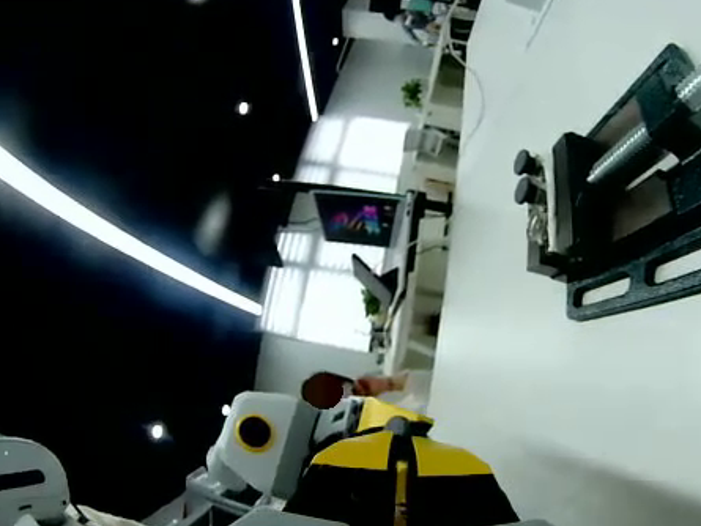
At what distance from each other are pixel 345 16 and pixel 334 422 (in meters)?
5.236

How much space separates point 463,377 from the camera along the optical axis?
43.4cm

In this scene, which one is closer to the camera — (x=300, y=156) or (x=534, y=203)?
(x=534, y=203)

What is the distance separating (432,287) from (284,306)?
2157 millimetres

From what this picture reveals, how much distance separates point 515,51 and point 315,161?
435.4cm

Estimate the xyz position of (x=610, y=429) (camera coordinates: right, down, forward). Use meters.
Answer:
(0.137, 0.090, 0.123)

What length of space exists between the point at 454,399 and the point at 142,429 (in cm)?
351.6

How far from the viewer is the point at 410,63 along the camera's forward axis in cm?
446.2

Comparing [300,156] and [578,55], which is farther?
[300,156]

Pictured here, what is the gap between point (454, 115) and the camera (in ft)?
11.547

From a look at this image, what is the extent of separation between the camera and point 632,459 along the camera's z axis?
0.318 ft

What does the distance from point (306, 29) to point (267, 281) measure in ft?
11.446

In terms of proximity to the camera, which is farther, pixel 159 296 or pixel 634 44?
pixel 159 296

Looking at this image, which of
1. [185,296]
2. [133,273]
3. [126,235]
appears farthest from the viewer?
[185,296]

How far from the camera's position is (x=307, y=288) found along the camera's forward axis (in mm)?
4457

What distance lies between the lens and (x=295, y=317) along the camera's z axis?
443.7 cm

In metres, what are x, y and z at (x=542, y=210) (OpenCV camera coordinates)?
(0.117, -0.034, 0.180)

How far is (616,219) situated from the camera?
129 mm

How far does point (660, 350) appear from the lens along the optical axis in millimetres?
102

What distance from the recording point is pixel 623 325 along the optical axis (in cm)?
13.7

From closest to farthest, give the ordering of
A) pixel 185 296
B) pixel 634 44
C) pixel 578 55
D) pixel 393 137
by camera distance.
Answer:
1. pixel 634 44
2. pixel 578 55
3. pixel 185 296
4. pixel 393 137

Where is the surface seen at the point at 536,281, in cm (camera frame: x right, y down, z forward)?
(16.6, 1.6, 26.7)

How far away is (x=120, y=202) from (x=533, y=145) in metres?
2.709
